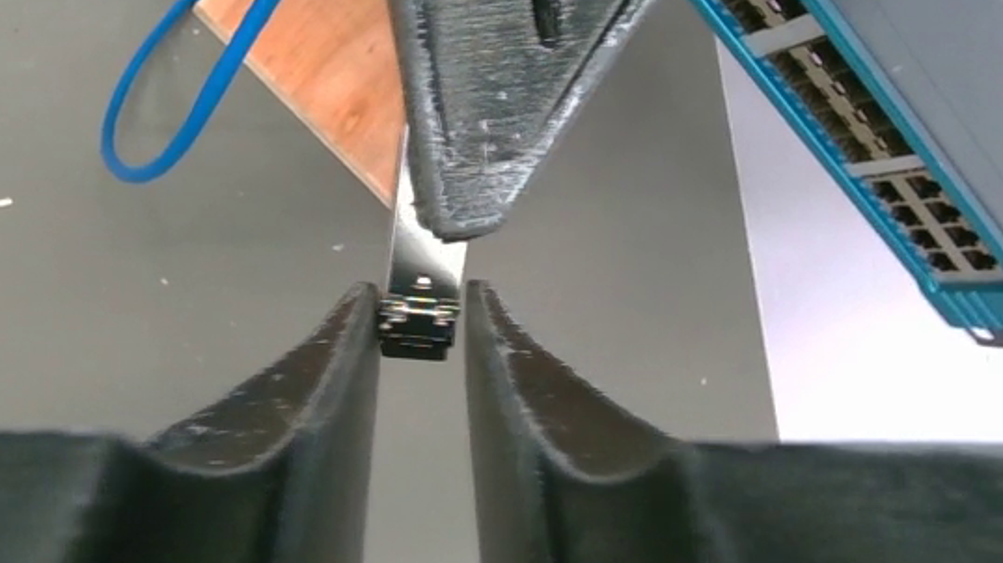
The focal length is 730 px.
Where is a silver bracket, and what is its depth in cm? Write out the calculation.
Pixel: (422, 302)
Endpoints: (392, 243), (464, 252)
Size in the image = √((464 − 392)² + (252 − 243)²) = 73 px
Actual size ≈ 1.4 cm
Distance = focal length × actual size ÷ size in the image = 730 × 1.4 ÷ 73 = 14.0 cm
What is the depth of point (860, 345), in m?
0.58
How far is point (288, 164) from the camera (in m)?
0.45
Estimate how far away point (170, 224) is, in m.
0.41
